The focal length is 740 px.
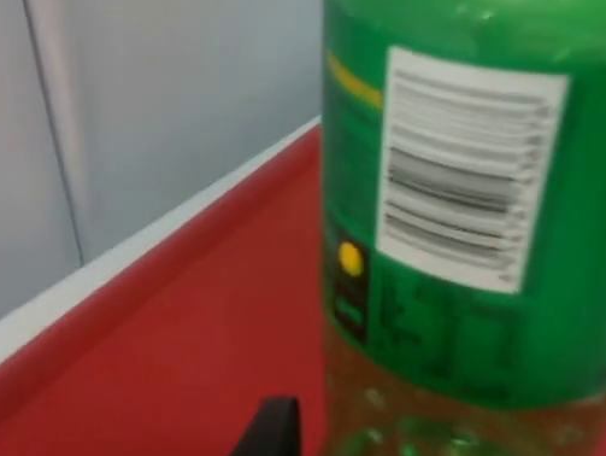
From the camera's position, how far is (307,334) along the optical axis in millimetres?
274

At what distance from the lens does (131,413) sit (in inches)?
9.47

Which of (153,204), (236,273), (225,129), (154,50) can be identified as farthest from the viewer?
(225,129)

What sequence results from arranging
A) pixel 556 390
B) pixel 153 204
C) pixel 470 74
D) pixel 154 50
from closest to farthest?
pixel 470 74 → pixel 556 390 → pixel 154 50 → pixel 153 204

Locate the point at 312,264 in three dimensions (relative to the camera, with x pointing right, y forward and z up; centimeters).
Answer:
(0.4, 30.9, -1.5)

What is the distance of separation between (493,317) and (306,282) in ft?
0.615

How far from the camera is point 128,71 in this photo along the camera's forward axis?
33.4cm

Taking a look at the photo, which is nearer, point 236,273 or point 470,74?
point 470,74

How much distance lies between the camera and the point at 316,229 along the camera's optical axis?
12.96 inches

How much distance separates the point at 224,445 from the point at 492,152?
0.161 m

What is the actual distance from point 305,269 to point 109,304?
0.262 feet

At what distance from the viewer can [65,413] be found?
0.240 meters

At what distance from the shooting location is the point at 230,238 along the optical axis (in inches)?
12.66

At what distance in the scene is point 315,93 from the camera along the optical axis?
19.14 inches

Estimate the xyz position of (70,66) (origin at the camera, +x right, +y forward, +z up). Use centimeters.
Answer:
(-9.4, 30.6, 6.5)

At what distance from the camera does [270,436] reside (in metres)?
0.099

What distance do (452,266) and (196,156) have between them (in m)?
0.301

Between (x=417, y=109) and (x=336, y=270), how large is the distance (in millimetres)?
42

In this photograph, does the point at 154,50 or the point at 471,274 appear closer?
the point at 471,274

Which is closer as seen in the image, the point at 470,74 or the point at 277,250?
the point at 470,74

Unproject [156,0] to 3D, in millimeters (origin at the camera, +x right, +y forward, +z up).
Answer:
(-65, 332, 100)

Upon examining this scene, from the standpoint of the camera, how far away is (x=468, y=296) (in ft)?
0.370

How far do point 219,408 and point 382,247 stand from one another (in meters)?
0.141
